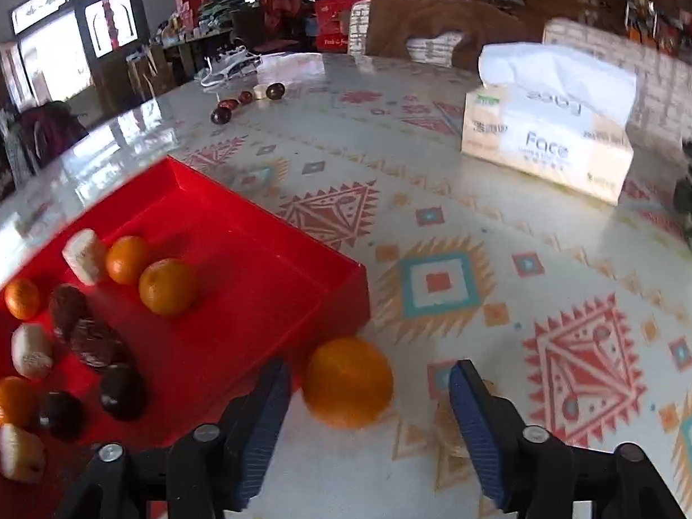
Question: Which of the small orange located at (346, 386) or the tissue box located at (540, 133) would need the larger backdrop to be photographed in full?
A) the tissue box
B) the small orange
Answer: A) the tissue box

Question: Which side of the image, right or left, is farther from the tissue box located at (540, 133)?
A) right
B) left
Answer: B) left

